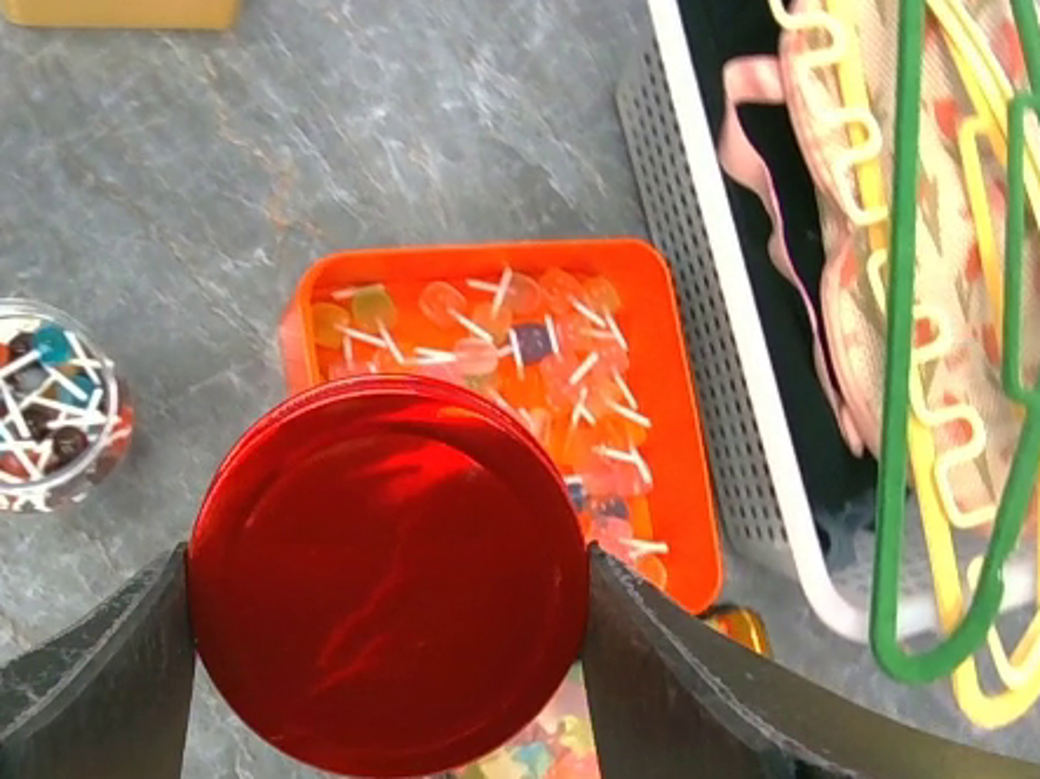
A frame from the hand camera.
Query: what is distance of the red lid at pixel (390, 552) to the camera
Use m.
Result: 0.139 m.
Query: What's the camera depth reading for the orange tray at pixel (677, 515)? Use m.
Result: 0.461 m.
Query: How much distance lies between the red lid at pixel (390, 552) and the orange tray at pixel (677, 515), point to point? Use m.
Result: 0.351 m.
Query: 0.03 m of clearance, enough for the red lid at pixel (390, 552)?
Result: No.
